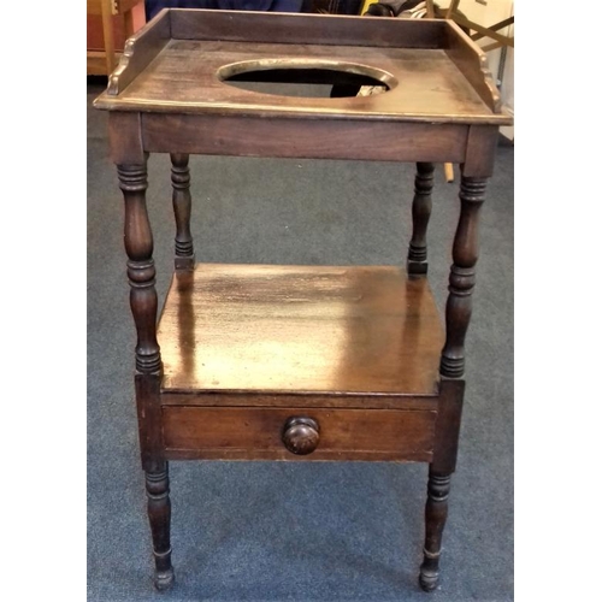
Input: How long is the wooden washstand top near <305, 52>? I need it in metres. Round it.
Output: Around 0.53 metres
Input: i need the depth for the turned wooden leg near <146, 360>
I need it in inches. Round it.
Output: Around 66 inches
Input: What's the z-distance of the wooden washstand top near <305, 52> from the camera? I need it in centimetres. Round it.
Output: Around 184 centimetres
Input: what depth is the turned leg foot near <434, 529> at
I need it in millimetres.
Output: Around 1815 millimetres
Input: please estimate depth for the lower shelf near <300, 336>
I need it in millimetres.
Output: Around 1833 millimetres
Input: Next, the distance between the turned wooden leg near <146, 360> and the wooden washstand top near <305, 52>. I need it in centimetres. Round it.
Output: Around 53 centimetres
